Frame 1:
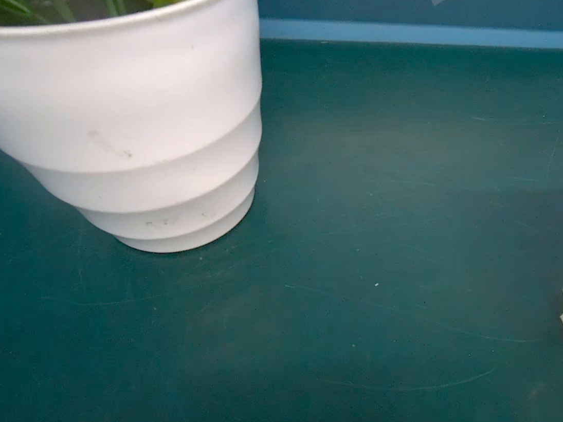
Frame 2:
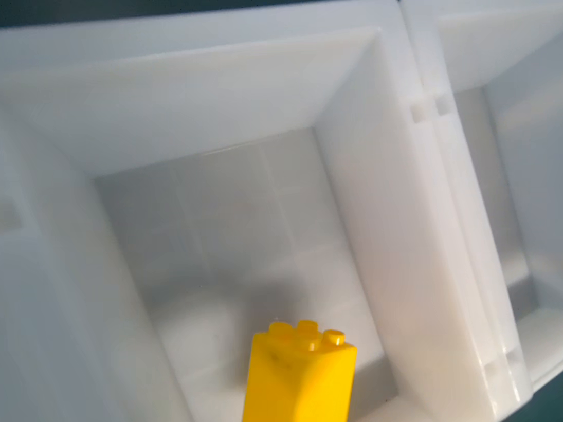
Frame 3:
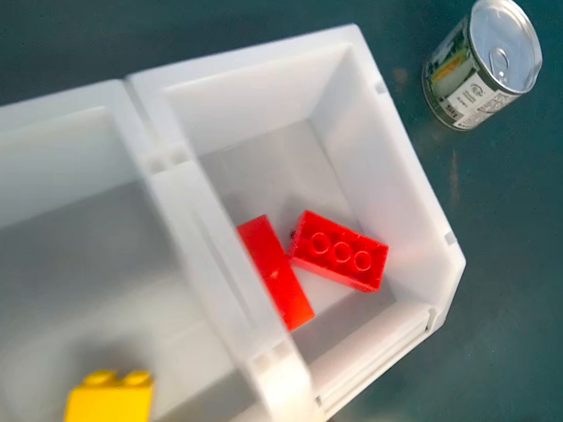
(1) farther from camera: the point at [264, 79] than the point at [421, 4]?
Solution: No.
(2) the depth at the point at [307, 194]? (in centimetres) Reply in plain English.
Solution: It's roughly 24.9 centimeters from the lens.
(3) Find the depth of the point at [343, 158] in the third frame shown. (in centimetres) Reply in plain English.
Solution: The point at [343, 158] in the third frame shown sits about 24.3 centimeters away.
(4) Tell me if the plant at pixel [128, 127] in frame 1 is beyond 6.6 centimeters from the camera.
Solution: Yes.
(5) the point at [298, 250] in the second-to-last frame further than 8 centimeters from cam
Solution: Yes.
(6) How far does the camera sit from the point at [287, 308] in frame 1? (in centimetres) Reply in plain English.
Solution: About 17.9 centimeters.
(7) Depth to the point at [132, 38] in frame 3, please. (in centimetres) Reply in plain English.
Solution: Around 25.0 centimeters.
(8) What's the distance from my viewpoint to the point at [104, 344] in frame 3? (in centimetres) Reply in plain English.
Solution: Approximately 20.8 centimeters.
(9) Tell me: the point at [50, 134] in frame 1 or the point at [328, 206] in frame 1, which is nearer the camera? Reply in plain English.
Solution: That would be the point at [50, 134] in frame 1.
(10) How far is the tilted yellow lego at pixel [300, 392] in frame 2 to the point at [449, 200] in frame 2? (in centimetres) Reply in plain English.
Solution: The distance is about 8.6 centimeters.
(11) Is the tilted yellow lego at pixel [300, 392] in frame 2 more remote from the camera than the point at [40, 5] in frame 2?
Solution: No.
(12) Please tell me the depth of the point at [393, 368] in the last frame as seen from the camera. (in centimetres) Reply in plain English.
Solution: Depth: 23.5 centimeters.
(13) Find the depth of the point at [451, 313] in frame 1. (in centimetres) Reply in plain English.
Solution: About 16.2 centimeters.
